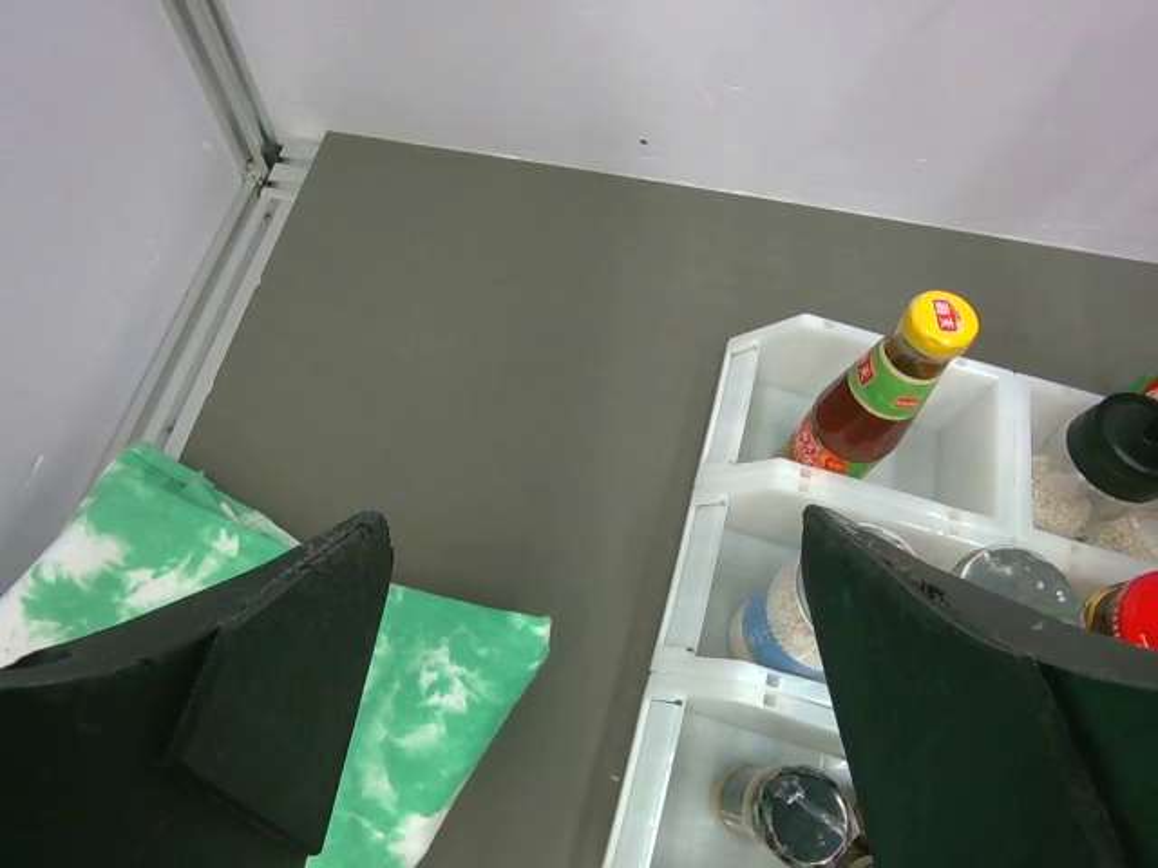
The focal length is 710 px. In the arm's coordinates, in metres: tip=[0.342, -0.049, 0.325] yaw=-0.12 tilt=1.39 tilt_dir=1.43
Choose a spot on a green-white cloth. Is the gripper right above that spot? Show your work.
Green-white cloth: at (435, 669)
Where the gripper would land: (547, 725)
Offset right in the image ≈ -0.063 m
Offset up in the image ≈ 0.022 m
Image right, in the arm's axes = (cos(yaw), sin(yaw)) = (cos(-0.12), sin(-0.12)) = (0.993, -0.120)
Image up, in the arm's axes = (-sin(yaw), cos(yaw)) = (0.120, 0.993)
Move = offset right · image right + offset up · image up = -0.063 · (0.993, -0.120) + 0.022 · (0.120, 0.993) = (-0.060, 0.029) m
New position = tip + move = (0.342, -0.049) + (-0.060, 0.029) = (0.282, -0.020) m
Distance to move = √((-0.060)² + 0.029²) = 0.067 m
Lined up (within 0.02 m)? 0.067 ≥ 0.02, so no
